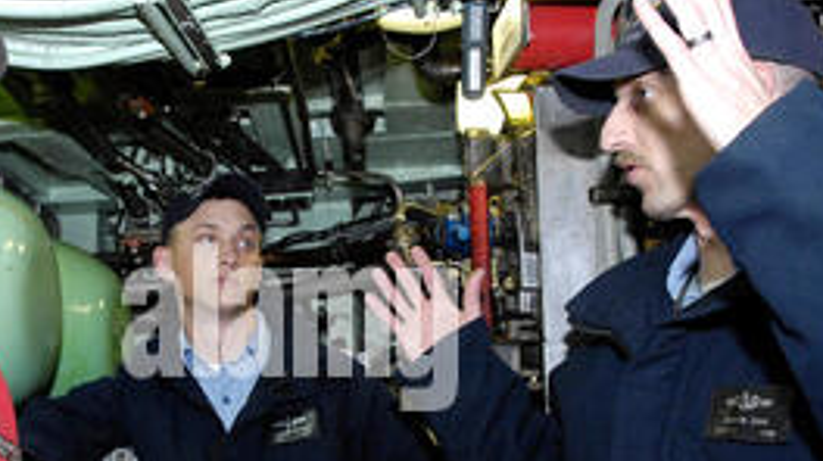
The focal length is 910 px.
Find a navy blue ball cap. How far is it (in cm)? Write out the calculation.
Location: (755, 29)
Opposite edges: (556, 85), (808, 17)
Size in the image = sqrt((808 - 556)^2 + (85 - 17)^2) = 261 px
True size ≈ 23.2 cm
Depth = focal length * true size / size in the image = 910 * 23.2 / 261 = 80.9 cm
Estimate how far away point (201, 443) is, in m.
1.26
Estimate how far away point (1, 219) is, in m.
1.39
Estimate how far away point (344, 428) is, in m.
1.28
